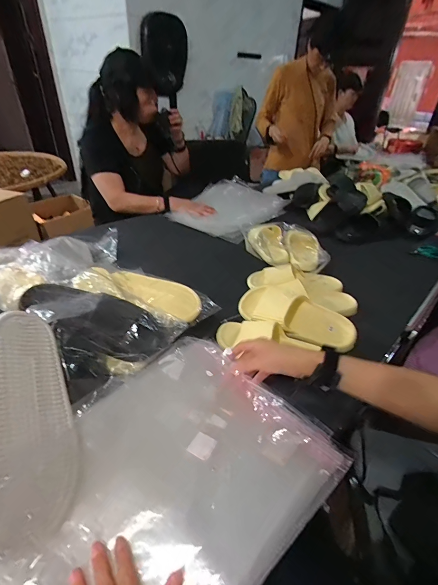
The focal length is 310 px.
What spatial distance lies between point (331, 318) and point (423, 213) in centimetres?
95.7

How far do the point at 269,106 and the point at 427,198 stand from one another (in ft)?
3.36

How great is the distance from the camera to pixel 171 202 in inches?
50.37

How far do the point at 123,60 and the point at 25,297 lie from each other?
1057 mm

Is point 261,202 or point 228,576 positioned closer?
point 228,576

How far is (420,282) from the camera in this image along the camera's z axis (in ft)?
3.72

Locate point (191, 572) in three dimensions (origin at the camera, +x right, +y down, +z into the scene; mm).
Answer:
(-29, 301, 336)

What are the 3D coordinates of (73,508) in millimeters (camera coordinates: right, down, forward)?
(-177, 263, 380)

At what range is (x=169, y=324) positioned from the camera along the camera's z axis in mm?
615

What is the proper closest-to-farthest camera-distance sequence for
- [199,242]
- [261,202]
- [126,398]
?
[126,398] < [199,242] < [261,202]

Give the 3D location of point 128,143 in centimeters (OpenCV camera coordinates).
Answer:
(-38.3, -62.7, 131.5)

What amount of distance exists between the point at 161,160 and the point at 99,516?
1432mm

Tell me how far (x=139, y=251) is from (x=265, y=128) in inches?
47.64

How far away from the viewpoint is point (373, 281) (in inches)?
47.51

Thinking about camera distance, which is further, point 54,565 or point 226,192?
point 226,192

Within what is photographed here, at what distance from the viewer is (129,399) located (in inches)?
19.58

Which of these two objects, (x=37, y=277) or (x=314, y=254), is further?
(x=314, y=254)

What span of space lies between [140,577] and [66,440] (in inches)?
7.01

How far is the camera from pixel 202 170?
2.07 meters

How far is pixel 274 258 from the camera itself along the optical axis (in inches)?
38.15

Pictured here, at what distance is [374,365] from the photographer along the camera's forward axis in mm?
430

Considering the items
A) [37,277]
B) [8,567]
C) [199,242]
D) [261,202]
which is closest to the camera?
[8,567]

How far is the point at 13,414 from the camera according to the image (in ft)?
1.25
